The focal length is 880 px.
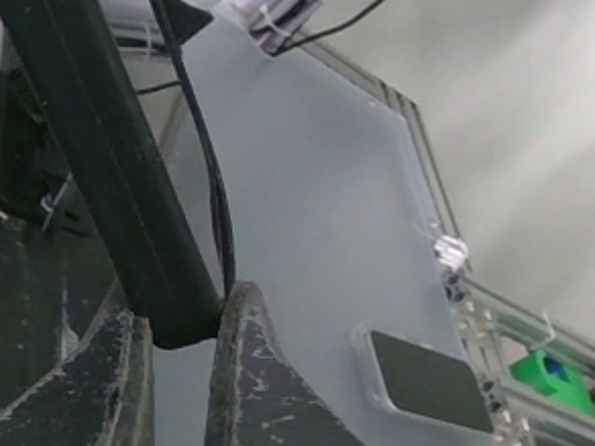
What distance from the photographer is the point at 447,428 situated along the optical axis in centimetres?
72.5

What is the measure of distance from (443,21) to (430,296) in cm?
47.2

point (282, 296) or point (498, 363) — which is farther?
point (498, 363)

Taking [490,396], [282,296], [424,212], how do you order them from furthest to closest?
1. [424,212]
2. [490,396]
3. [282,296]

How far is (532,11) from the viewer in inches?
47.43

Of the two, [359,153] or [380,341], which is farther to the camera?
[359,153]

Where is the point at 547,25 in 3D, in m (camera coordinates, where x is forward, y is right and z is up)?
(1.238, 0.344, 0.275)

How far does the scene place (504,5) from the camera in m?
1.18

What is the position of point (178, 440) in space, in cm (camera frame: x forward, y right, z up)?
(8.5, -1.2, -2.1)

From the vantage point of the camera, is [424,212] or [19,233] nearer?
[19,233]

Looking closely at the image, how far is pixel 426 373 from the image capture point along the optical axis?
742 mm

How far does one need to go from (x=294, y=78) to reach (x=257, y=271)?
30.3cm

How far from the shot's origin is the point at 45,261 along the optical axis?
0.52 meters

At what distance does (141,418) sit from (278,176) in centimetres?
68.7

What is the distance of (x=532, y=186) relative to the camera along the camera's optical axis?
5.133 ft

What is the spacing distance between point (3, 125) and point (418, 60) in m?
0.79

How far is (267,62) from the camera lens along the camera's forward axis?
884mm

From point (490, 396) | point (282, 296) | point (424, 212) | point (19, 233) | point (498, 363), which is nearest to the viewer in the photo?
point (19, 233)

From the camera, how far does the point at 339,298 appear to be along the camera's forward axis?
73.6 cm

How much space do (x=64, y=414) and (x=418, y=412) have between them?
63.3 centimetres

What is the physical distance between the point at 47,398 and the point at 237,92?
2.379 ft

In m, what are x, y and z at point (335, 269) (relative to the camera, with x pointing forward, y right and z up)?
(0.754, 0.030, -0.039)

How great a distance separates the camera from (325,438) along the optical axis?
0.275 feet
